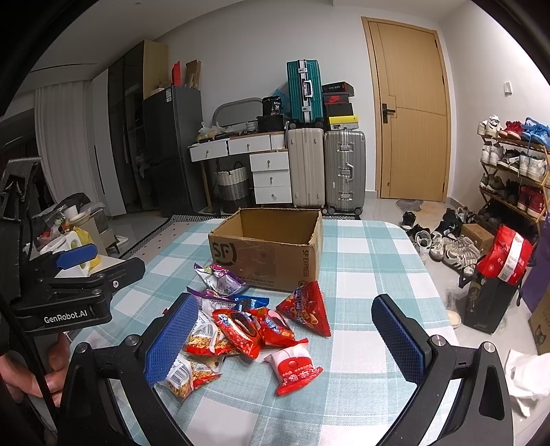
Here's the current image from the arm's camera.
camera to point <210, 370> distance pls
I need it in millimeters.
264 millimeters
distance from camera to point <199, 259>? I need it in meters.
0.576 meters
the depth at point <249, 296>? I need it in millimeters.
400 millimeters
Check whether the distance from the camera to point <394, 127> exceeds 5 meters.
no
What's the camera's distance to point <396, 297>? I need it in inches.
15.1 inches
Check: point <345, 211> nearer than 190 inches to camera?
yes
